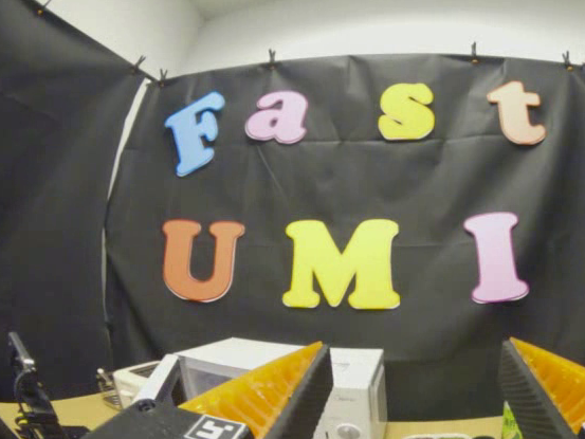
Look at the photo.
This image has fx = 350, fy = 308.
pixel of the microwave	(359, 401)
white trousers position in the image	Not in the image.
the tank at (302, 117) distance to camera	Can't see any tank.
